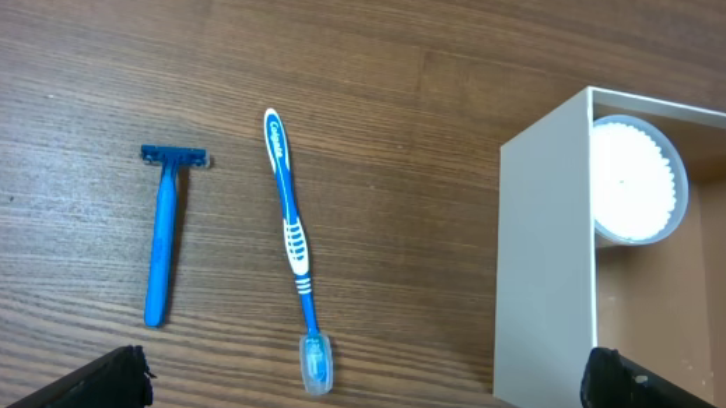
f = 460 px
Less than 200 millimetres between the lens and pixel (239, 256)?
nope

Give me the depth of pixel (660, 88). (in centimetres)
39.5 centimetres

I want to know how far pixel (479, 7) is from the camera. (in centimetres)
37.5 centimetres

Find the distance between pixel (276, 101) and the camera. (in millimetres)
323 millimetres

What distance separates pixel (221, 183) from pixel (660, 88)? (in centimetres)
37.8 centimetres

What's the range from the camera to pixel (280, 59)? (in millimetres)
331 millimetres

